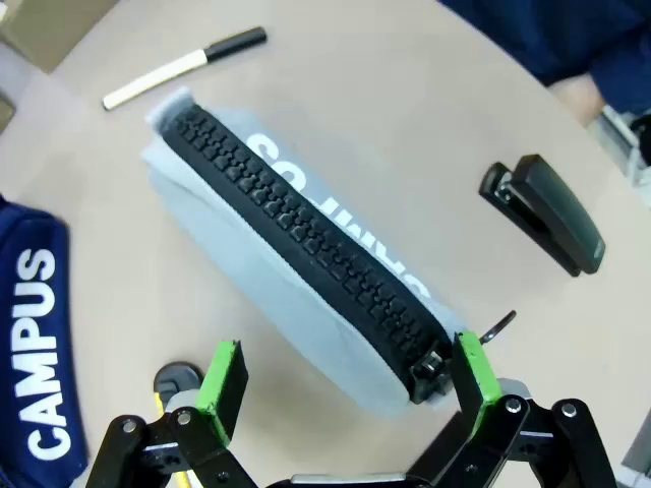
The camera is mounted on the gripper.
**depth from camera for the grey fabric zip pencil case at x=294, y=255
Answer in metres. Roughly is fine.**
The grey fabric zip pencil case at x=294, y=255 sits about 0.16 metres away.

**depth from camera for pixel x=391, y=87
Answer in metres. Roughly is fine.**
Pixel x=391, y=87 sits about 0.27 metres away.

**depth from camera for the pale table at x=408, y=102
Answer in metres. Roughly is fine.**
The pale table at x=408, y=102 sits about 0.27 metres away.

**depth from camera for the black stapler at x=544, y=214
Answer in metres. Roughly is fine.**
The black stapler at x=544, y=214 sits about 0.23 metres away.

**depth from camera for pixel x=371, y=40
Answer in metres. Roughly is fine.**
Pixel x=371, y=40 sits about 0.27 metres away.

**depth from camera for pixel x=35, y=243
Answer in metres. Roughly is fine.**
Pixel x=35, y=243 sits about 0.19 metres away.

